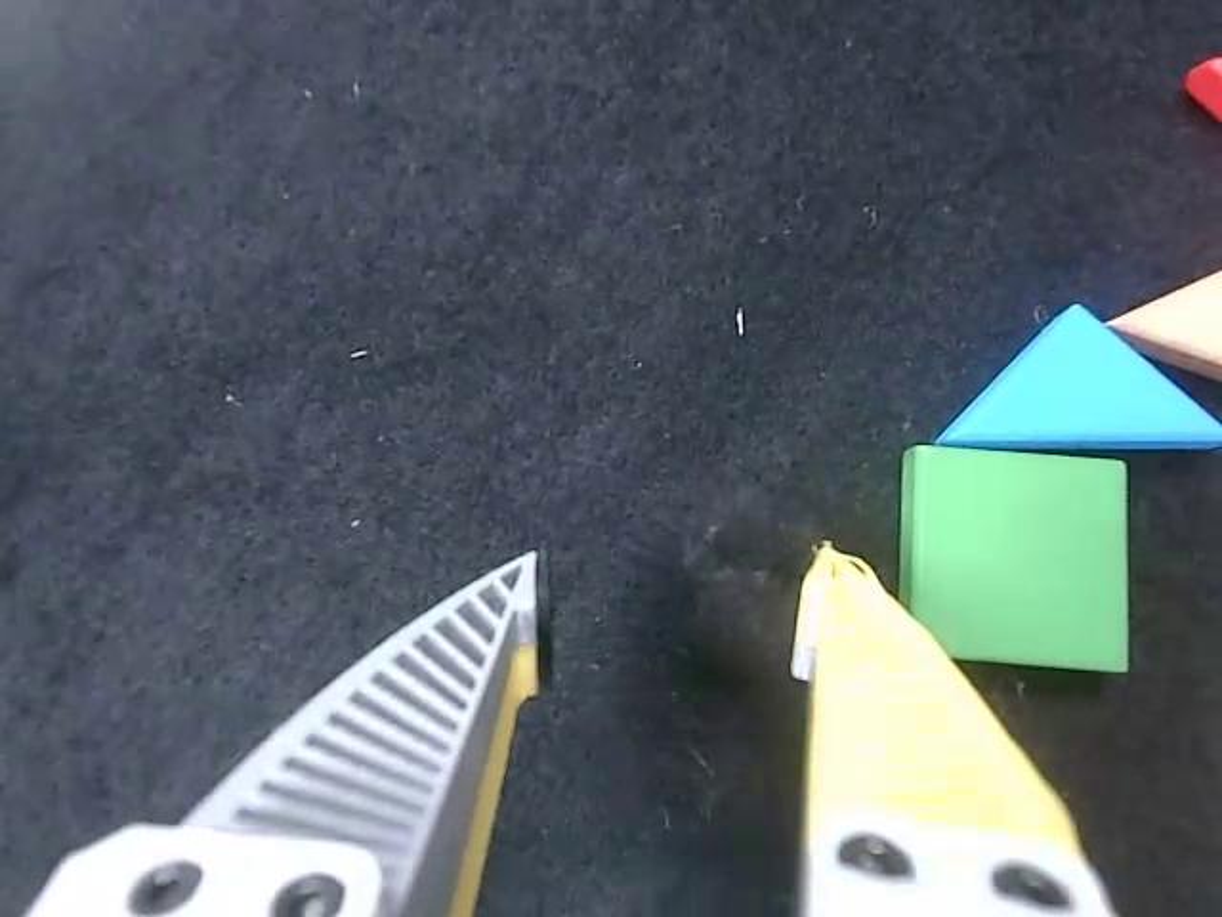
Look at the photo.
In reality, the green square located at (1012, 535) is 0.04 metres wide.
